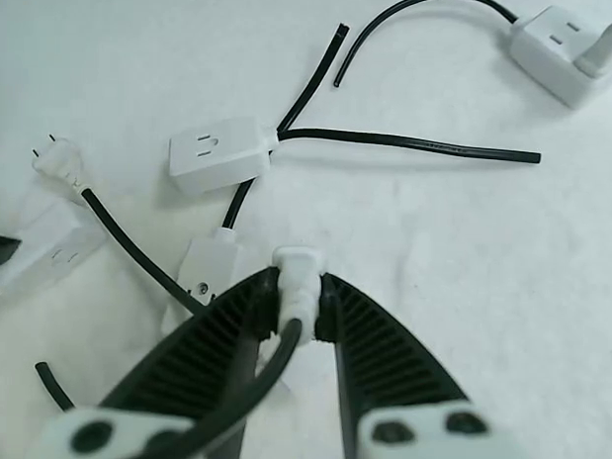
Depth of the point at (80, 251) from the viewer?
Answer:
24.0 cm
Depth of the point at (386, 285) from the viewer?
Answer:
21.4 cm
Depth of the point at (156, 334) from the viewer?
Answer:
22.3 cm
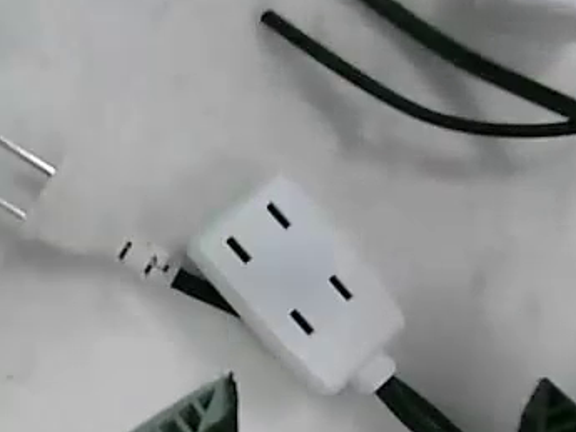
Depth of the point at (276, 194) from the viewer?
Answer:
16.7 cm
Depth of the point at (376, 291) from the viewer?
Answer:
17.0 cm
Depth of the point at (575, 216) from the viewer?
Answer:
18.6 cm
